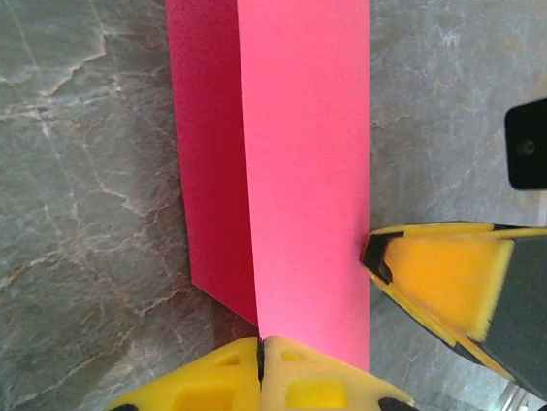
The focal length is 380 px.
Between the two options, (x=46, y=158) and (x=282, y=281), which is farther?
(x=282, y=281)

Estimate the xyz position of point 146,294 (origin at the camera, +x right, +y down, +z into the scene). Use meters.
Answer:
(-0.032, 0.023, 0.096)

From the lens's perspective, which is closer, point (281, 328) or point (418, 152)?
point (281, 328)

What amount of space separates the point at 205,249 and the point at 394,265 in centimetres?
7.2

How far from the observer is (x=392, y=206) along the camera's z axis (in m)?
0.191

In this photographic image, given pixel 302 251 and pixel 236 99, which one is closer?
pixel 236 99

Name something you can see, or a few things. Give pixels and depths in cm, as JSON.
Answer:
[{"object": "paper", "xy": [299, 155], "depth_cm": 11.4}]

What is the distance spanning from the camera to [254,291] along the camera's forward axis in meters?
0.095

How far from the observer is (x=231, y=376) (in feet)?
0.233

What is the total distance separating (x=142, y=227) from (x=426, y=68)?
17.8 cm

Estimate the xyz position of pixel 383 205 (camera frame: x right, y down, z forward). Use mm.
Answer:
(53, 0, 184)

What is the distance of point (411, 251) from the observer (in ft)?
0.440

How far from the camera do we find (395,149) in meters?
0.188

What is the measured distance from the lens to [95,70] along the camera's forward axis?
0.270 ft

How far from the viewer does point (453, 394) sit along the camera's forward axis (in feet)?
0.982

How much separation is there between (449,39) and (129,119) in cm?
20.8

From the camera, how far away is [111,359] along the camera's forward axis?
90 millimetres

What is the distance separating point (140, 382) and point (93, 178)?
54mm
